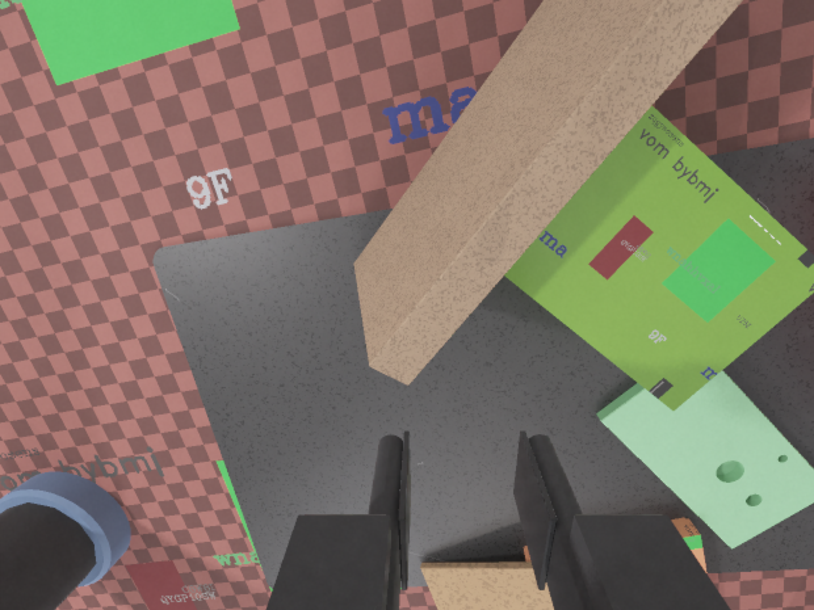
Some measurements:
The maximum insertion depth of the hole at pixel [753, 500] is 0.6cm.
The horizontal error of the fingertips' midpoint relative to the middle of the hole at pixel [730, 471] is 18.8cm.
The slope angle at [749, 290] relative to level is 0 deg.
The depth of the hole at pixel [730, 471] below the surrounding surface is 0.7cm.
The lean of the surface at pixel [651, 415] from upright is 90 deg.
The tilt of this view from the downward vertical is 17 deg.
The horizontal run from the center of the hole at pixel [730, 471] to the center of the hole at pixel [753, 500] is 2.7cm.
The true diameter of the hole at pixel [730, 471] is 1.6cm.
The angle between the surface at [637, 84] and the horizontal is 20 deg.
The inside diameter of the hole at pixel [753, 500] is 0.9cm.
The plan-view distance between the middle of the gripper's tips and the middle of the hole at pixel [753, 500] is 21.3cm.
